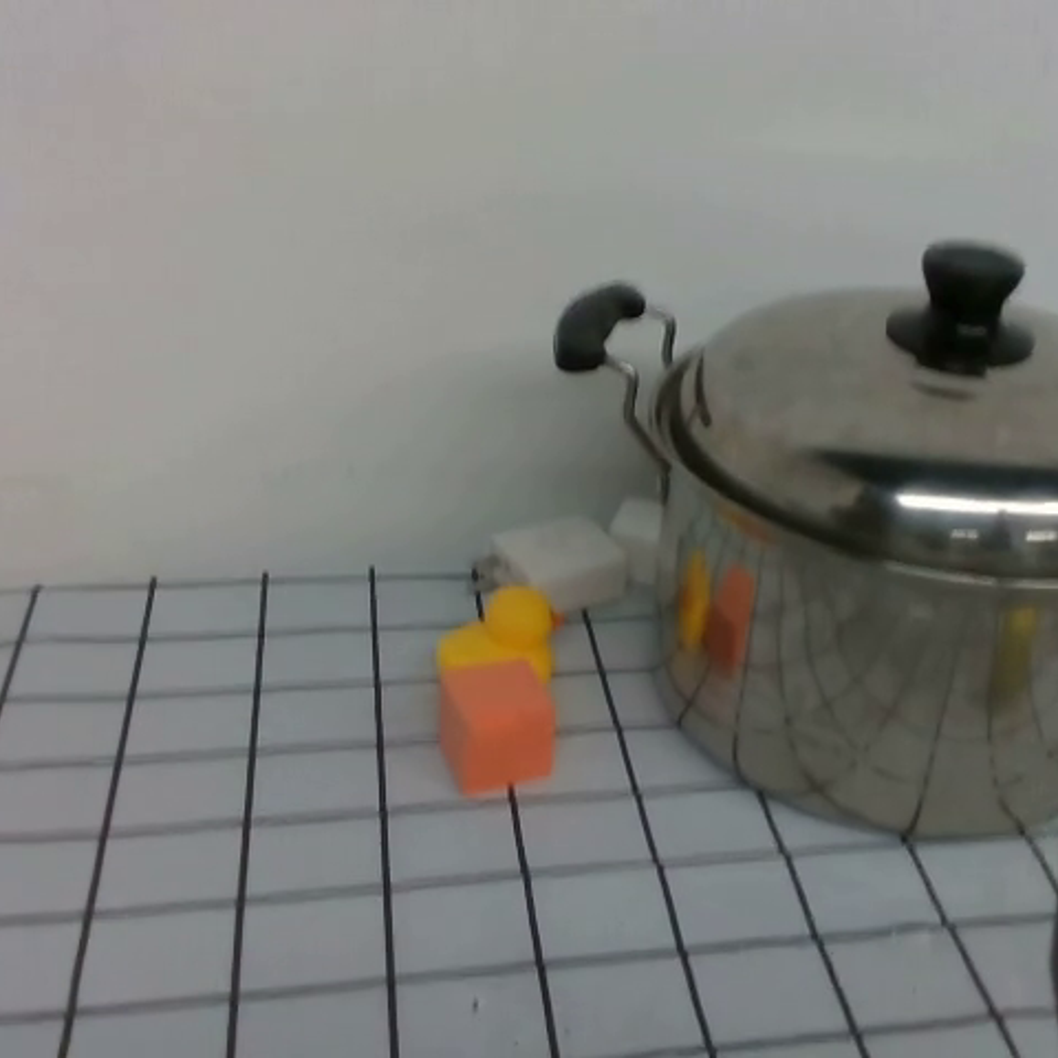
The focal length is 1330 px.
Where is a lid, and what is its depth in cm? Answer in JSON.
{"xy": [944, 428], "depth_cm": 45.7}
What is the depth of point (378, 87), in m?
0.536
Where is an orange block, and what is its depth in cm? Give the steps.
Position in the image: (497, 706)
Edge pixels: (489, 663), (504, 786)
Apparent span = √((504 − 489)² + (786 − 663)²) = 124 px
Real span ≈ 4.8 cm
Depth = focal length × real span ÷ apparent span = 1330 × 4.8 ÷ 124 = 51.5 cm
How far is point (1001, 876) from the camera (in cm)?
49.7
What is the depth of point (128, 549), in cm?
61.4
